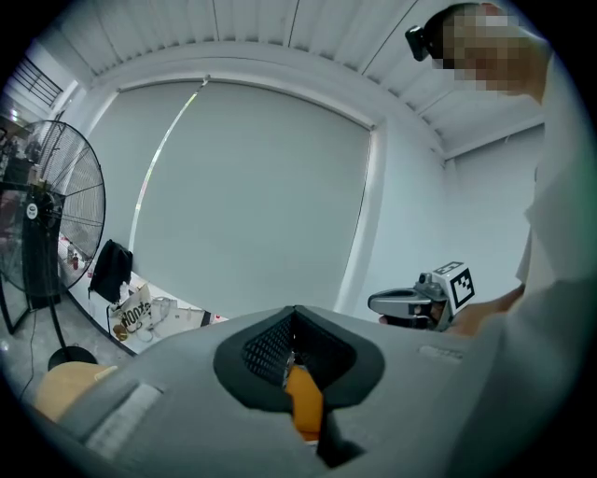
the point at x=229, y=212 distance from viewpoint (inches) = 37
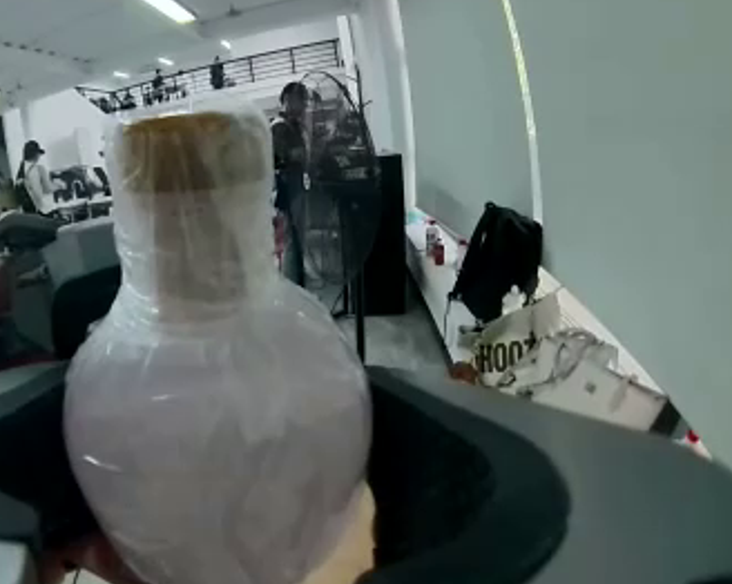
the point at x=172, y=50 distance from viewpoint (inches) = 128
